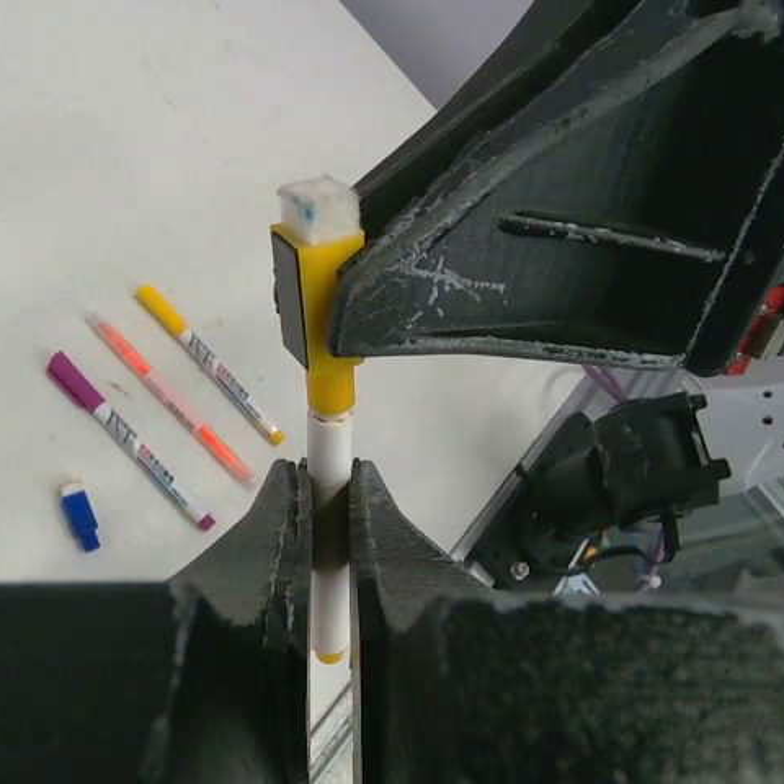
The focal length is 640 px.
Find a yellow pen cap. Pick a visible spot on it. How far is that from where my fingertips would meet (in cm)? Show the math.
Where the fingertips would meet: pixel (334, 476), depth ≈ 14.9 cm
Yellow pen cap: pixel (149, 298), depth ≈ 43.2 cm
Forward = object depth - fingertip depth = 43.2 - 14.9 = 28.3 cm
Right of the fingertips ≈ -12.5 cm
Down from the fingertips ≈ -8.6 cm
Distance = √(forward² + right² + down²) = √(28.3² + (-12.5)² + (-8.6)²) = 32.1 cm
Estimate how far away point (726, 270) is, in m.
0.125
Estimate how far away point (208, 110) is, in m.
0.540
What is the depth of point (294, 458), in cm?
44.2
